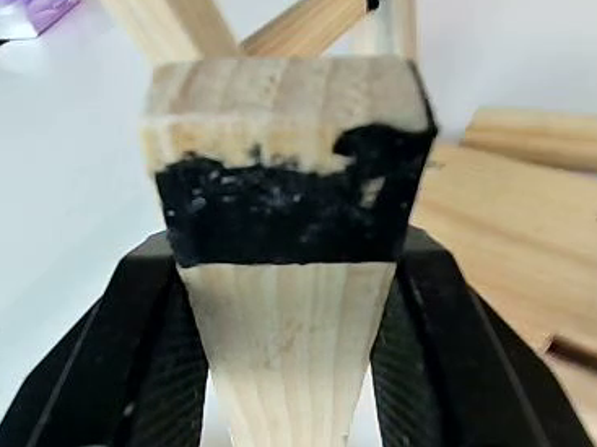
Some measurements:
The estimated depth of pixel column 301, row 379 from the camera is 0.087 m.
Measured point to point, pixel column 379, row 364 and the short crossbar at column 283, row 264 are 0.028 m apart.
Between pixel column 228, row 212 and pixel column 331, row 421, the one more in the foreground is pixel column 228, row 212.
